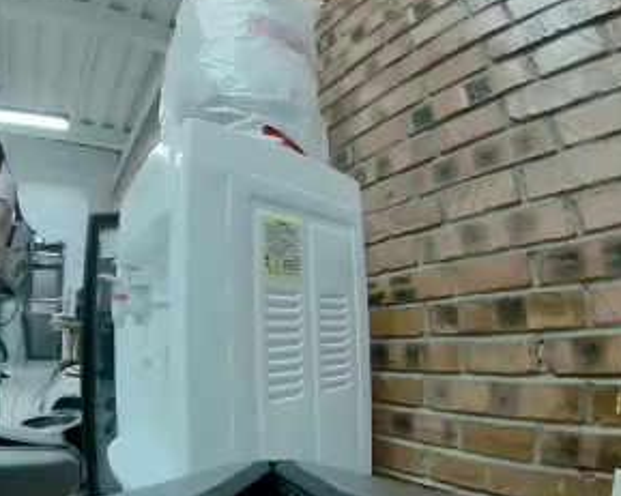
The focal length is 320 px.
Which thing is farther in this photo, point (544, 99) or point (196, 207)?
point (544, 99)

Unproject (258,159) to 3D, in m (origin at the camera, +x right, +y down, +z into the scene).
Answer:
(-0.057, -0.101, 0.365)

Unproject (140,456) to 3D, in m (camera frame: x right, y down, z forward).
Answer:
(-0.216, 0.264, 0.326)

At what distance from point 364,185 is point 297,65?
271 millimetres

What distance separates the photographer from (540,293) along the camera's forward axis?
39.9 cm

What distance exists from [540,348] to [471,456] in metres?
0.195

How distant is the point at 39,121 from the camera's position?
2291 mm

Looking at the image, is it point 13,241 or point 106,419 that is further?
point 13,241

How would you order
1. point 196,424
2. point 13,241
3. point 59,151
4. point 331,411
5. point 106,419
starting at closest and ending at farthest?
point 196,424
point 331,411
point 106,419
point 13,241
point 59,151

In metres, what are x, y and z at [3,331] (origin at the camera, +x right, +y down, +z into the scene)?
(-1.500, 0.359, 1.143)

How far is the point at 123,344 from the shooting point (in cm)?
44.4

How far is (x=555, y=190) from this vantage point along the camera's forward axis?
40.2cm

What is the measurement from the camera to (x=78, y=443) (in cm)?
83.7

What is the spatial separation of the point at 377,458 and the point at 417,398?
0.154m

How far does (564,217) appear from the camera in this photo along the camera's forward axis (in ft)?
1.279

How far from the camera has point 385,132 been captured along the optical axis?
2.111 ft

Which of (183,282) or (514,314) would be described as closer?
(183,282)

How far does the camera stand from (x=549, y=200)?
408 mm

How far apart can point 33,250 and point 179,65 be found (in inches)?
61.44

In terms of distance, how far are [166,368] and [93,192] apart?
4050mm

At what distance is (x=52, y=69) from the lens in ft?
7.569

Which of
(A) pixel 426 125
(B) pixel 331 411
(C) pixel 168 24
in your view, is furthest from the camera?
(C) pixel 168 24

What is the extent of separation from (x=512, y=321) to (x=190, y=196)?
0.447 m
